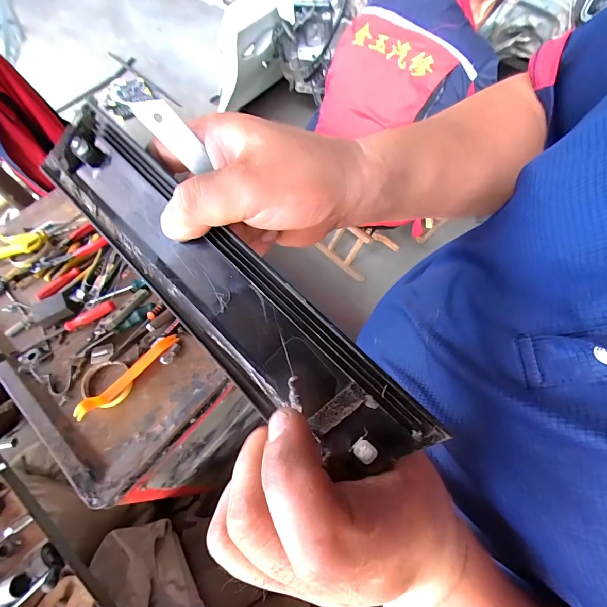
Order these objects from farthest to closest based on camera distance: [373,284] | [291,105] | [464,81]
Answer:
[291,105], [464,81], [373,284]

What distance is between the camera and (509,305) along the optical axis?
0.192 meters

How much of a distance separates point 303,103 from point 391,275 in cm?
161.9

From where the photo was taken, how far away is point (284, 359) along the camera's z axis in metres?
0.176

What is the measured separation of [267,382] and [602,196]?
17.9cm

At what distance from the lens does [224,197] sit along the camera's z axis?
17.3cm

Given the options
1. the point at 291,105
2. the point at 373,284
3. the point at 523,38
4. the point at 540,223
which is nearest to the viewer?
the point at 540,223

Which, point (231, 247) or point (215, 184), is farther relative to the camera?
point (231, 247)

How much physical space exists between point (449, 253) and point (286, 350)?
181 millimetres

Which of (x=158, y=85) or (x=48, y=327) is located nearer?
(x=48, y=327)

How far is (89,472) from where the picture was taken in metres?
0.533

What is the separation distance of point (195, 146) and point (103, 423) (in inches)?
21.75

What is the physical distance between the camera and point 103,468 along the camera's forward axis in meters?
0.539

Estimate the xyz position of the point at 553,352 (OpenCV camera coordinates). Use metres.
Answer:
(0.118, 0.023, 0.160)

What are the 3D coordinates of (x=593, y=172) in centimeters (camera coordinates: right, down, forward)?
(13.8, -6.2, 16.1)

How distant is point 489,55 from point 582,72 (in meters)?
0.896

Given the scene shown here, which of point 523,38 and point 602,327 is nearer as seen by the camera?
point 602,327

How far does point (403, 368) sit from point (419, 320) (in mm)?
39

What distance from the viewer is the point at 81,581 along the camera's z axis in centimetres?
58.2

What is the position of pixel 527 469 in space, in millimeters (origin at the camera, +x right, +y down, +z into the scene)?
(110, 82, 167)

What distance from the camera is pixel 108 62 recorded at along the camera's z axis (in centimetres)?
209.1

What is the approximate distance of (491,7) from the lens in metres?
0.942

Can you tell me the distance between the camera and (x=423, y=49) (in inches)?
34.41
